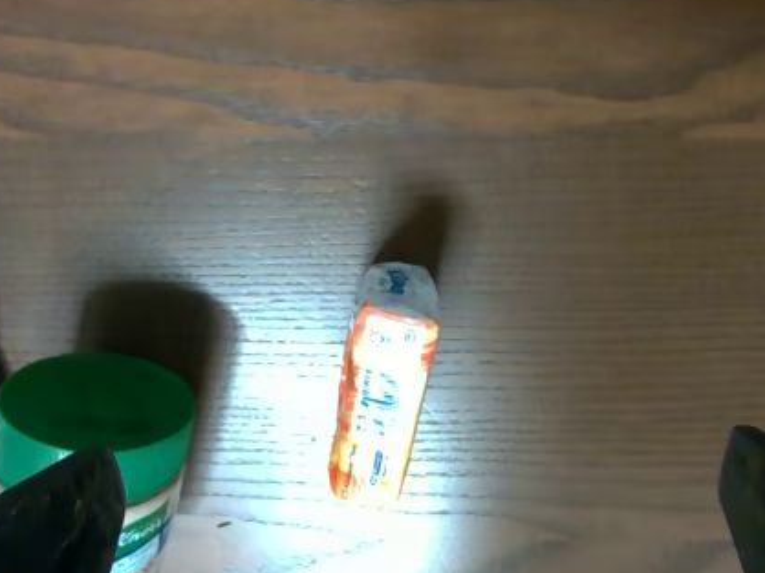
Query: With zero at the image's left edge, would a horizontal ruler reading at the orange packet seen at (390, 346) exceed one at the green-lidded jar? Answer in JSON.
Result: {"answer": "yes"}
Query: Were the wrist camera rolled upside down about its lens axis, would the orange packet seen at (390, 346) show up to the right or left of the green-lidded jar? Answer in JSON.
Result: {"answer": "left"}
